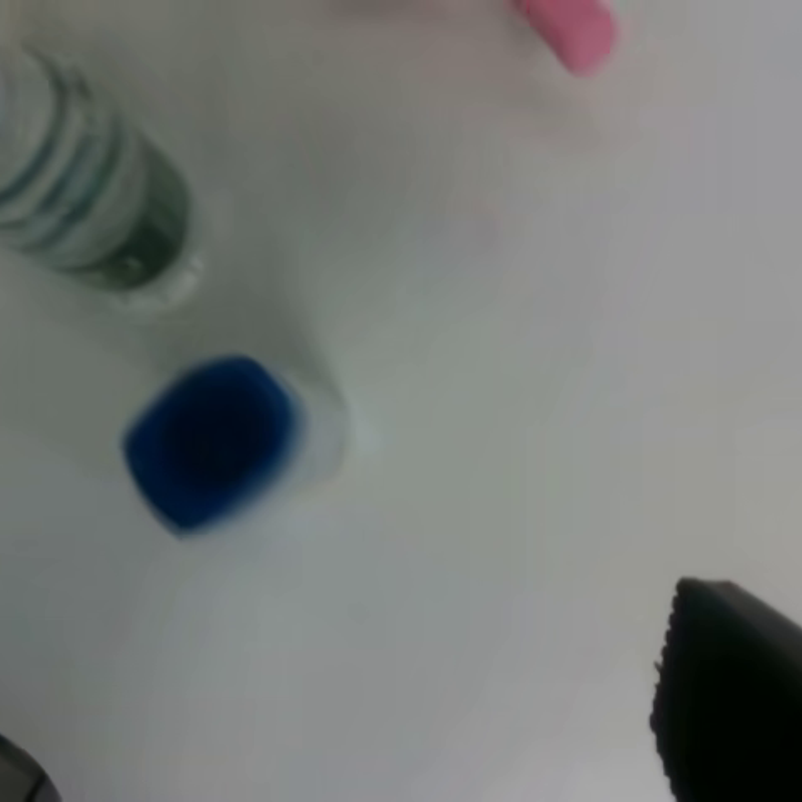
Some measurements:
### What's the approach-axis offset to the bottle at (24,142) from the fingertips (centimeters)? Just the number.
18.2

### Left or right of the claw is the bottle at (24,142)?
left

